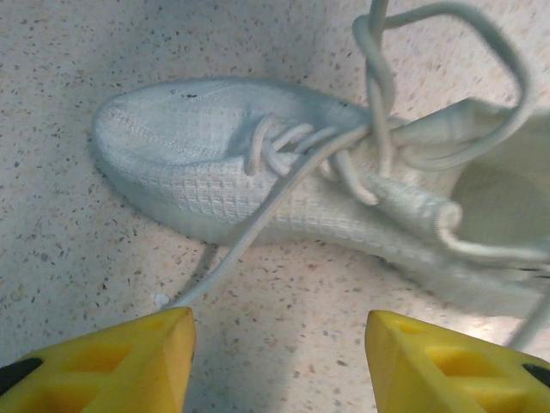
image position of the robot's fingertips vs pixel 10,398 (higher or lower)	Higher.
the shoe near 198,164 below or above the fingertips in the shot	Above.
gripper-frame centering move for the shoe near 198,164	Left by 0.036 metres and up by 0.022 metres.
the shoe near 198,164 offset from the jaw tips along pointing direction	0.071 metres.
